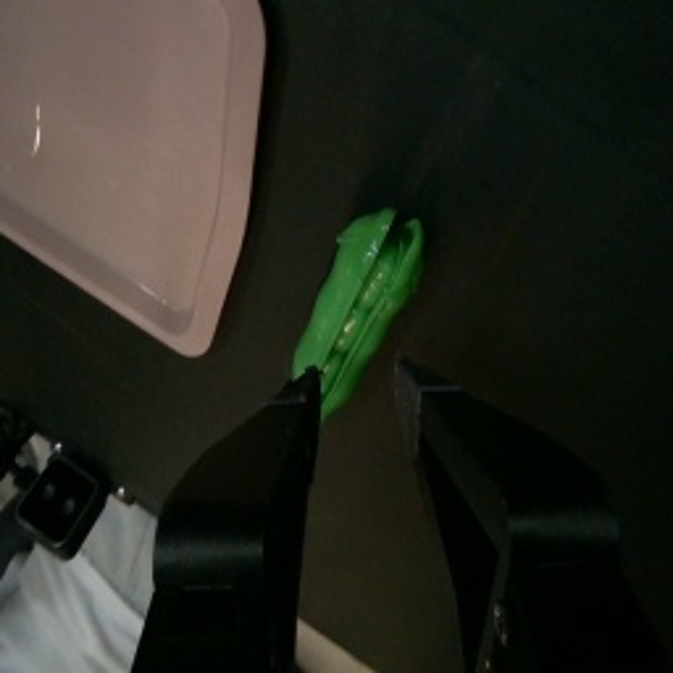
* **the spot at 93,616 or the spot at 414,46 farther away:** the spot at 93,616
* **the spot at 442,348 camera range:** 19.6 centimeters
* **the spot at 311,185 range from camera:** 18.7 centimeters
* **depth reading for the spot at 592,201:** 15.3 centimeters
